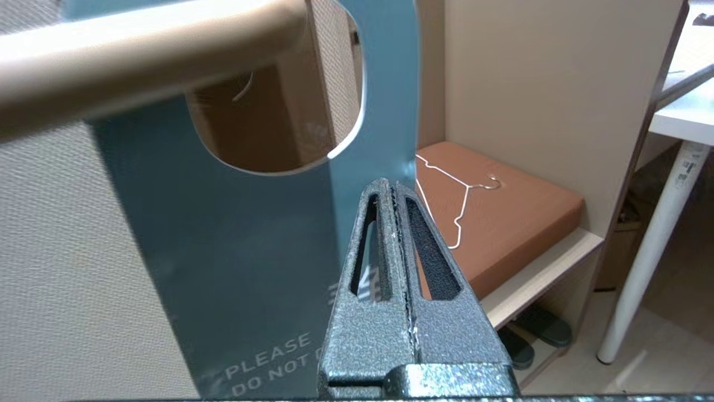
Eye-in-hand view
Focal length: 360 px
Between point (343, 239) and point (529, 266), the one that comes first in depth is point (343, 239).
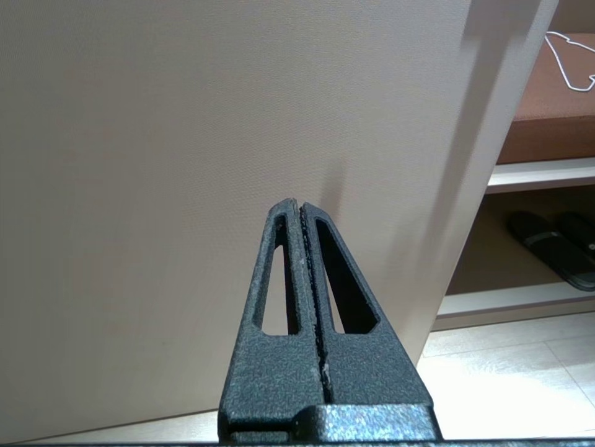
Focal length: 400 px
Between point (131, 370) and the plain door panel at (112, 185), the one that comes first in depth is the plain door panel at (112, 185).
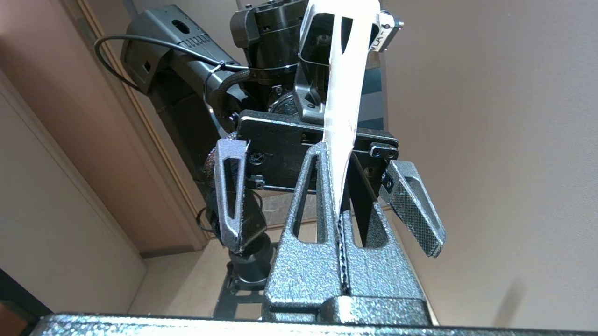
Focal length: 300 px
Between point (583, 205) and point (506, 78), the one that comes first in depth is point (583, 205).
